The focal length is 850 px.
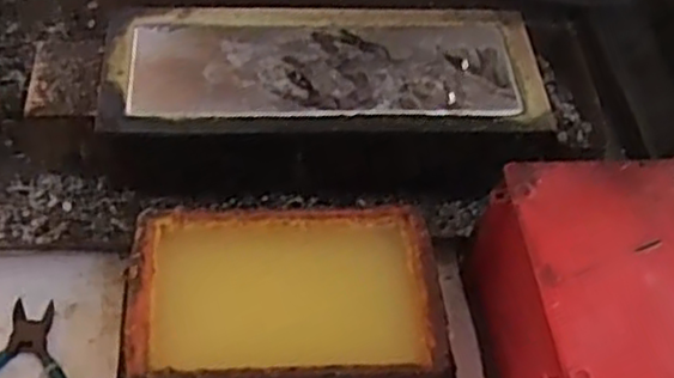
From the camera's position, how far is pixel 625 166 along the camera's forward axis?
579 millimetres

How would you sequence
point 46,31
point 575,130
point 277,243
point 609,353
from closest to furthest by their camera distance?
point 609,353 < point 277,243 < point 575,130 < point 46,31

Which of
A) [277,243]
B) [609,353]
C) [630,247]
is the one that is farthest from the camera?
[277,243]

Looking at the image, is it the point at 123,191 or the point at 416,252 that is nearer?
the point at 416,252

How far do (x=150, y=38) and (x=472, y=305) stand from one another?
0.33 m

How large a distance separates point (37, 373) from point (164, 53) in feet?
0.85

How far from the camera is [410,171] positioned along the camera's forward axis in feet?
2.14

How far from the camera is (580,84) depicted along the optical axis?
69.8 centimetres

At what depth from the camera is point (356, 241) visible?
0.60 metres

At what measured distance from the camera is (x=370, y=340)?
0.60m

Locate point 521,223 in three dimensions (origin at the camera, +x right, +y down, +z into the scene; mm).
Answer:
(118, 22, 547)

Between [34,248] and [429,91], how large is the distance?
12.61 inches

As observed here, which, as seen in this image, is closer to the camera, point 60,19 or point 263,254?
point 263,254

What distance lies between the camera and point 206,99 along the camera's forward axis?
25.27 inches

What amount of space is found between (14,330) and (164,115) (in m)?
0.19

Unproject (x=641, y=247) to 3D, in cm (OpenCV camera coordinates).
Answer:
(18.9, 3.6, 53.6)

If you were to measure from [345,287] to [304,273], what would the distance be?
30 mm

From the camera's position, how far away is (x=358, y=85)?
65.4 cm

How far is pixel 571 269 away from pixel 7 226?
1.358 ft

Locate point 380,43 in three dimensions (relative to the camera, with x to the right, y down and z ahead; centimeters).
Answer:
(3.5, -11.7, 68.9)

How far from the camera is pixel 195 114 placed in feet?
2.06

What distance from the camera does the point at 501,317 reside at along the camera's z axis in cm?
58.3

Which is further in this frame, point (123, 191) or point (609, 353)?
point (123, 191)
